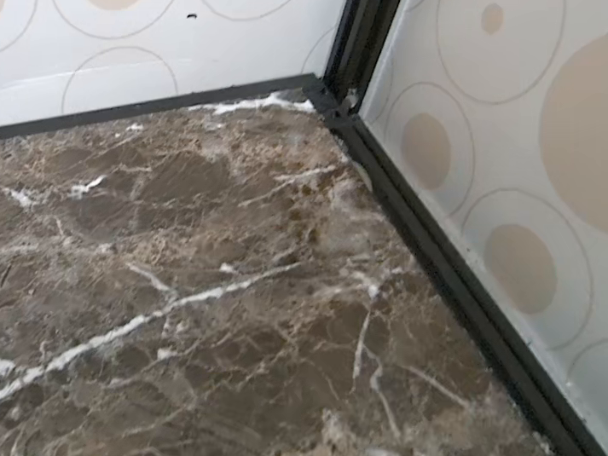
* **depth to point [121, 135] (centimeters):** 42.7
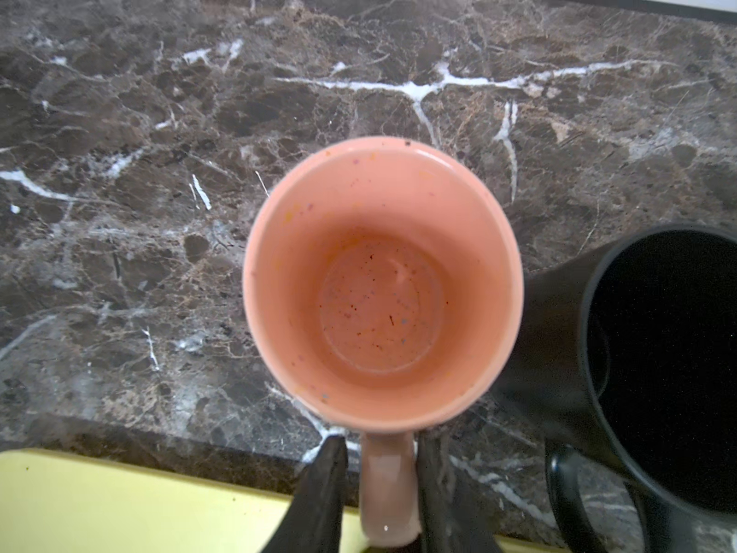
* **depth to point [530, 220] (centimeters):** 19.7
